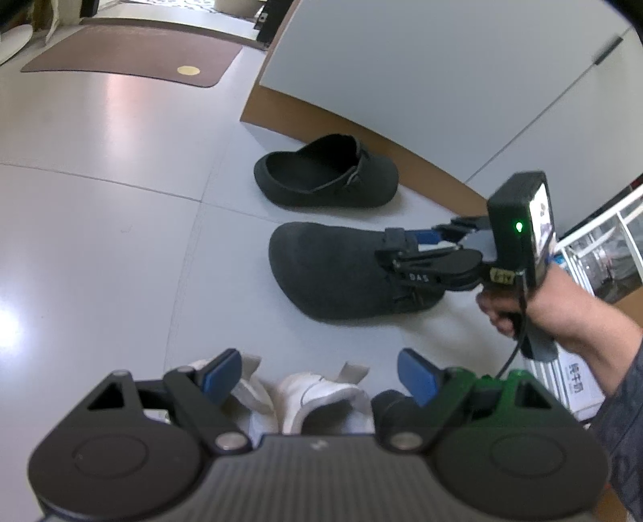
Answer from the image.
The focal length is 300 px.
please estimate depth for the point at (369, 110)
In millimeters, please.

457 millimeters.

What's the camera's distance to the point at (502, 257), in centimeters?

Estimated at 20 centimeters.

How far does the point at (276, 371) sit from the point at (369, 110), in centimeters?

It's about 45 centimeters.

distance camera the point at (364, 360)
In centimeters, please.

Around 38 centimeters.

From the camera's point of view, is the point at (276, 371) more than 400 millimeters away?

No.

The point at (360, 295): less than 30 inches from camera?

Yes.

